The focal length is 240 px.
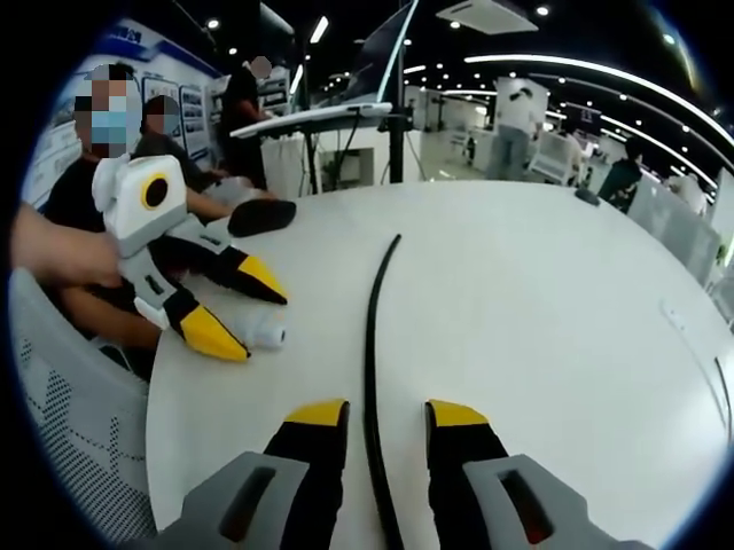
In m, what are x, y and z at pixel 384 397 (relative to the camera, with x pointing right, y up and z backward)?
(0.004, -0.065, -0.129)

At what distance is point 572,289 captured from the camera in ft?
0.650

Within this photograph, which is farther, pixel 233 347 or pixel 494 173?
pixel 494 173

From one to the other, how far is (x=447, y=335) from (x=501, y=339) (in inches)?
1.64

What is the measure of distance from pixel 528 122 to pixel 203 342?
11.857 ft

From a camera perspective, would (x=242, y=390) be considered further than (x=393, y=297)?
No

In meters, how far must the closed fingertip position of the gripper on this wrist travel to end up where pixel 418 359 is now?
0.035

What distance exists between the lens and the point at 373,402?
124mm

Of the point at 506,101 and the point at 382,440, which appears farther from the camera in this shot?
the point at 506,101

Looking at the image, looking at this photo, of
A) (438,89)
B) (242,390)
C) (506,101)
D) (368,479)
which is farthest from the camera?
(438,89)

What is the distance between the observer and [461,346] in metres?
0.155

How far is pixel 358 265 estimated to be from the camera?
0.228 meters

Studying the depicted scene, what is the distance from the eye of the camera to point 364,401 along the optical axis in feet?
0.418

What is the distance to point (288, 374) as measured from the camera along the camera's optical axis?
0.140m

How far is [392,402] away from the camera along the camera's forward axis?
0.415ft

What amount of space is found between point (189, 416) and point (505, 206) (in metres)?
0.482

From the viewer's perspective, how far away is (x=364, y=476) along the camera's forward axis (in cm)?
9.3

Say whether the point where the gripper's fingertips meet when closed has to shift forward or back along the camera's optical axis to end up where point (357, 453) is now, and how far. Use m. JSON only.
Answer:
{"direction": "back", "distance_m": 0.022}

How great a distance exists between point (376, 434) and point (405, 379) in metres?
0.039

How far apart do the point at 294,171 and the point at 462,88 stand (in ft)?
15.335

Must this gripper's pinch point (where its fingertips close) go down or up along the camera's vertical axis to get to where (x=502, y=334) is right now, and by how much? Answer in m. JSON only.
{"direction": "up", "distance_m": 0.025}

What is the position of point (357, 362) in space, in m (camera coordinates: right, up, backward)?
(-0.013, -0.049, -0.148)

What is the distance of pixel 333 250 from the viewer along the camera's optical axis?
249 millimetres

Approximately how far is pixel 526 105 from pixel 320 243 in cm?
360.6

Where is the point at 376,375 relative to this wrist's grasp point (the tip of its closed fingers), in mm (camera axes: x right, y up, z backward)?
(-4, 7, -15)

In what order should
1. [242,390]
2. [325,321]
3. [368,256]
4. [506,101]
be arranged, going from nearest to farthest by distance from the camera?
[242,390], [325,321], [368,256], [506,101]

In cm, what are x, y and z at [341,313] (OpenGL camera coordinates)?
(-2.7, -2.2, -18.1)
